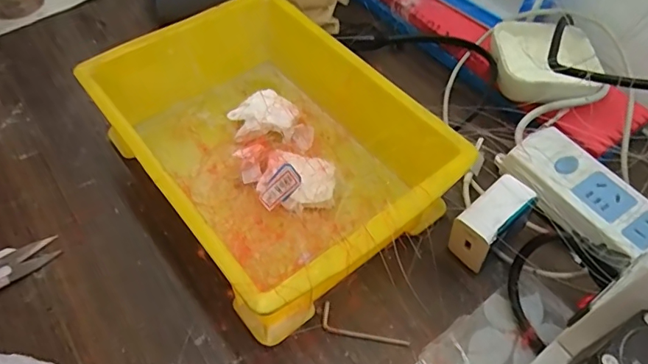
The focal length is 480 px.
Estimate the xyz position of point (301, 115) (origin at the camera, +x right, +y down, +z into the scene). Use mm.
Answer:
(-19, -57, 407)

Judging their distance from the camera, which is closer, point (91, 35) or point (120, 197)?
point (120, 197)

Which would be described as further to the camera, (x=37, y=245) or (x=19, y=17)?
(x=19, y=17)

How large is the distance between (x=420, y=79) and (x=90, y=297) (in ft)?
1.263

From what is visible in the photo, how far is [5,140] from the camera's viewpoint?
0.396m

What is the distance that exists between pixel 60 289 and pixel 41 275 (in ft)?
0.066

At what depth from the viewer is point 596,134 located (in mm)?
393

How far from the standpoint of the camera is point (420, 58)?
0.509m

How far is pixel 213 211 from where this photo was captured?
0.361 metres

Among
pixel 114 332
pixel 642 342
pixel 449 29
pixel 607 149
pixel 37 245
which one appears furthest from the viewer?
pixel 449 29

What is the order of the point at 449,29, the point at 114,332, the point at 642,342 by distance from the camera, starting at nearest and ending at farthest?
the point at 642,342 < the point at 114,332 < the point at 449,29

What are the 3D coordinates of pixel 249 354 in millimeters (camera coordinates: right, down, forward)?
(-47, 110, 305)

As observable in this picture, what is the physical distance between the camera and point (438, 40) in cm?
47.4

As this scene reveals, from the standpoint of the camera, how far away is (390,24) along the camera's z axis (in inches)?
19.39

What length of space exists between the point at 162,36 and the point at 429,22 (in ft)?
0.844

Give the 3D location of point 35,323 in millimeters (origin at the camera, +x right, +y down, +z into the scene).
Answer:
(-187, 92, 308)

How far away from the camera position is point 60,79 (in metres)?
0.451

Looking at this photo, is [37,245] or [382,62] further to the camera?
[382,62]

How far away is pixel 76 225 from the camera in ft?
1.152

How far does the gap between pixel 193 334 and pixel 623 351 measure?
0.236m

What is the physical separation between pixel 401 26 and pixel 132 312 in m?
0.366

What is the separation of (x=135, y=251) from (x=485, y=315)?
24.5 cm

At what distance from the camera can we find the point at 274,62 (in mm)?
447
